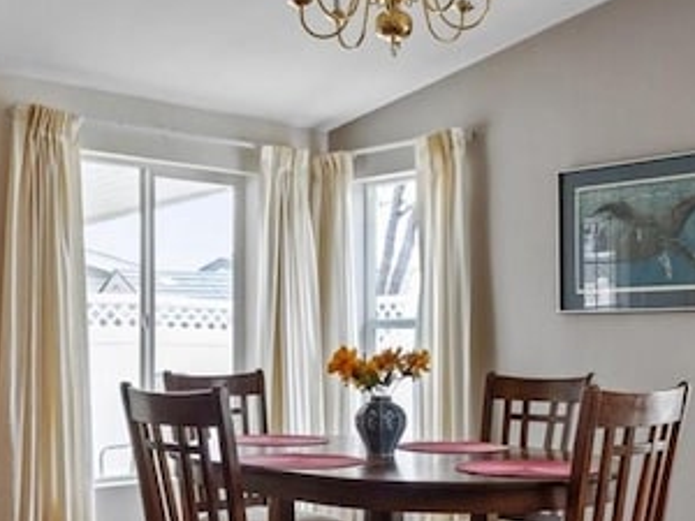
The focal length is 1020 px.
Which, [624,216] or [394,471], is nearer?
[394,471]

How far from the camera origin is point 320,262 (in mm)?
5460

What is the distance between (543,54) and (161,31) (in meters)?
1.69

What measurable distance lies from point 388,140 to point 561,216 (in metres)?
1.16

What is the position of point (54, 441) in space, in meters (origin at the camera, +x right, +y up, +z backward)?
(-1.25, -0.77, -4.24)

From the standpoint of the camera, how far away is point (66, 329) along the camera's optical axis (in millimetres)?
4315

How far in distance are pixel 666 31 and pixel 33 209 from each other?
2707mm

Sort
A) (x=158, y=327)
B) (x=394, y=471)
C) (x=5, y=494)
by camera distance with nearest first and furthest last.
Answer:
(x=394, y=471) → (x=5, y=494) → (x=158, y=327)

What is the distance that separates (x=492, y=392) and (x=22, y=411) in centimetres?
195

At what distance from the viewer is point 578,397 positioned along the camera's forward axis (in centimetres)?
358

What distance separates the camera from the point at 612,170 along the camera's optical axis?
14.3ft

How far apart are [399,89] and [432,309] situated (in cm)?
113

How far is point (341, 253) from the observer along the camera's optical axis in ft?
17.8

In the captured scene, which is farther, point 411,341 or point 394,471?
point 411,341

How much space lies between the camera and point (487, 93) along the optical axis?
489cm

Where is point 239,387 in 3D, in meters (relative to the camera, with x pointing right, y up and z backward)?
(-0.44, -0.52, -4.09)

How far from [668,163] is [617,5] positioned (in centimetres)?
74

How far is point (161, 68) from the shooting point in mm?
4618

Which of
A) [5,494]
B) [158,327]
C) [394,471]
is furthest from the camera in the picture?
[158,327]

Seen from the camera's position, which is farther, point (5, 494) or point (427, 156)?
point (427, 156)

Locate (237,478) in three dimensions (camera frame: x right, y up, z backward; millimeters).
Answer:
(-276, -545, -2512)

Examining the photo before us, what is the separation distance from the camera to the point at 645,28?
14.3 feet

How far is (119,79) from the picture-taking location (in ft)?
15.3
